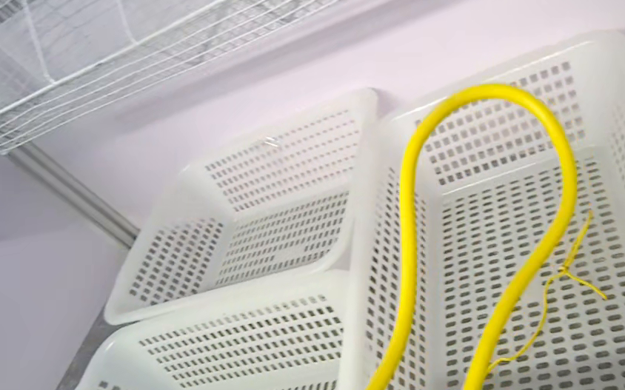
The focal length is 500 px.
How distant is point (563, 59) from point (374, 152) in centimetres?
20.2

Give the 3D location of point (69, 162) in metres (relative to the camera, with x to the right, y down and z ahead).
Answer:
(-0.394, -0.042, 0.946)

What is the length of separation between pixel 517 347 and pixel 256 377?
28.9 cm

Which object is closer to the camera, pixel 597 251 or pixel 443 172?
pixel 597 251

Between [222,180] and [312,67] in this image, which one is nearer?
[312,67]

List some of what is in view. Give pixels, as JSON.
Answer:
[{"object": "yellow cable", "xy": [489, 92]}]

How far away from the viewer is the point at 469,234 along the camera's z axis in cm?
50.4

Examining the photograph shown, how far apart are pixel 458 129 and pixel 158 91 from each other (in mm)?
429

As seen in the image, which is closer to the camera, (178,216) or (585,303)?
(585,303)

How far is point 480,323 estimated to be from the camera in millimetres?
429

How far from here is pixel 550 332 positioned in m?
0.382

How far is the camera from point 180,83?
729mm

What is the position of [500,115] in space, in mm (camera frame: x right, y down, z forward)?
(198, -77, 504)

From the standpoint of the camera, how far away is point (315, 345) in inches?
19.42

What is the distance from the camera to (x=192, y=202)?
783mm

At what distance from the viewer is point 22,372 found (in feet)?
2.755

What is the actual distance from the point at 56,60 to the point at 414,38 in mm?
456

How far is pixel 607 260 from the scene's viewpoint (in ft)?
1.289
